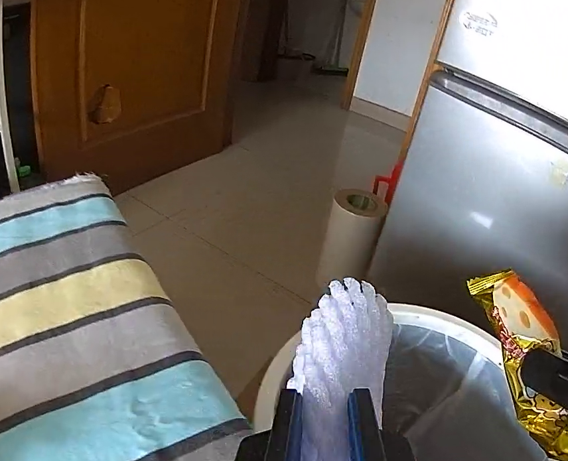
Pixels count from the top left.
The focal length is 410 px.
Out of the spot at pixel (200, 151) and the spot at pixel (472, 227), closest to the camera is the spot at pixel (472, 227).
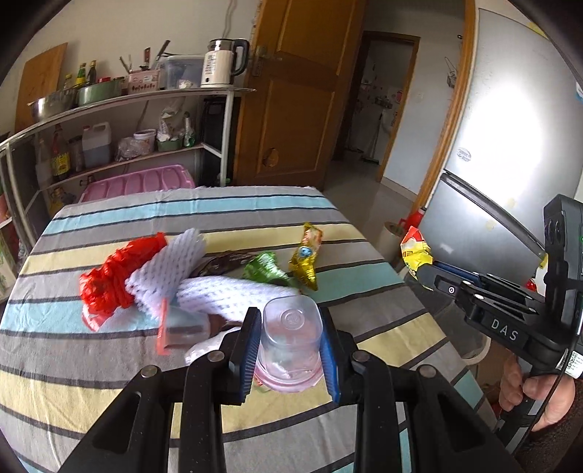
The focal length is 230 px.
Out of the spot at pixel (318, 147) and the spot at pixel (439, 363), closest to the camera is the spot at pixel (439, 363).
